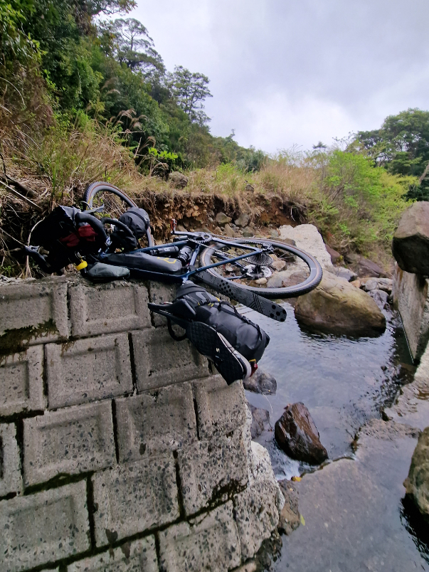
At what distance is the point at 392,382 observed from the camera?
3.87m

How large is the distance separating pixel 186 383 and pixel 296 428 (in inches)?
54.1

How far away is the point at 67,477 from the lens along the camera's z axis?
5.41ft

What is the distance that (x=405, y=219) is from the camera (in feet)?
15.3

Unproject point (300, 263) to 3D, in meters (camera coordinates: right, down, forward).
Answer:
(0.82, -0.23, 3.09)

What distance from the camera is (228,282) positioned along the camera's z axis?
2.16 meters

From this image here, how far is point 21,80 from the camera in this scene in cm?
322

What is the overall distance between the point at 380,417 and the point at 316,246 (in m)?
4.45

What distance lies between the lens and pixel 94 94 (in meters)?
6.21

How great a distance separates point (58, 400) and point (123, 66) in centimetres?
1074

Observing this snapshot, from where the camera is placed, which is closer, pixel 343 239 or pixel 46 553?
pixel 46 553

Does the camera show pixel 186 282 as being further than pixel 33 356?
Yes

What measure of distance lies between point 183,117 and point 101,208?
49.9ft

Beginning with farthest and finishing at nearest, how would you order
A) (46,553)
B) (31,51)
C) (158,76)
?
(158,76), (31,51), (46,553)

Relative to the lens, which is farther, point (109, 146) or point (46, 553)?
point (109, 146)

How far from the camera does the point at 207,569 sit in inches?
72.0

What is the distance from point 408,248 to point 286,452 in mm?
3229

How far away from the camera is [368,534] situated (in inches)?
87.2

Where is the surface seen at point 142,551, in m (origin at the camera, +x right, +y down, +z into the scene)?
(-0.38, 1.37, 1.73)

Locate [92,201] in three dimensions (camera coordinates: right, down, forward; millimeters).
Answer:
(-1125, -784, 2761)

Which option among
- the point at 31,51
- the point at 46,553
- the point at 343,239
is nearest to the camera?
the point at 46,553

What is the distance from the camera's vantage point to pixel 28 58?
3246 mm

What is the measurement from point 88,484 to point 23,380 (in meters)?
0.63
